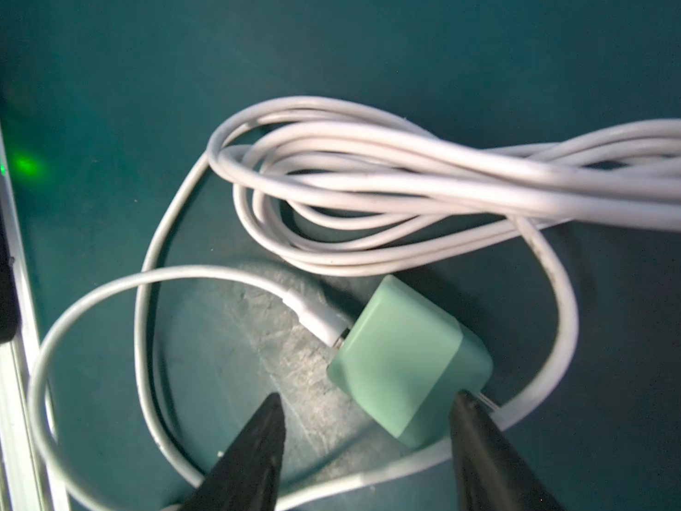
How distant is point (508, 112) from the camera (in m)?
0.117

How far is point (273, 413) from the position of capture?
99 millimetres

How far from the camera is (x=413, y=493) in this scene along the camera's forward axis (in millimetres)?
135

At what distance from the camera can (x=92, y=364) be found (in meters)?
0.177

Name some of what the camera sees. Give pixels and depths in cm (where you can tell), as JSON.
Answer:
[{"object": "green adapter", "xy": [403, 360], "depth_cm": 10.5}, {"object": "white cable", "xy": [445, 179]}]

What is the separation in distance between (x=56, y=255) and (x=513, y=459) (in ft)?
0.740

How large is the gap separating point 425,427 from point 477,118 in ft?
0.361

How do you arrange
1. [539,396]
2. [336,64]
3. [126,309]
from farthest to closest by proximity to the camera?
1. [126,309]
2. [336,64]
3. [539,396]

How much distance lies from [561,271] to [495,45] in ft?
0.285

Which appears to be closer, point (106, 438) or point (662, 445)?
point (662, 445)

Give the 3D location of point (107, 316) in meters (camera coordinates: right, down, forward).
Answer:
(-0.120, 0.029, 0.173)

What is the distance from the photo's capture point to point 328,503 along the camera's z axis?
0.145 metres

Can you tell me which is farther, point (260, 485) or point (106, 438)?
point (106, 438)

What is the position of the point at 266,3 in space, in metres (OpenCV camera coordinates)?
(-0.034, -0.111, 0.143)

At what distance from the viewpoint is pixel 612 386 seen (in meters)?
0.113

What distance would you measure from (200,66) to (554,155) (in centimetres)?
16.1

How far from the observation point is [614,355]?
112 millimetres

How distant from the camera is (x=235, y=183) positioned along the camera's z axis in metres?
0.103
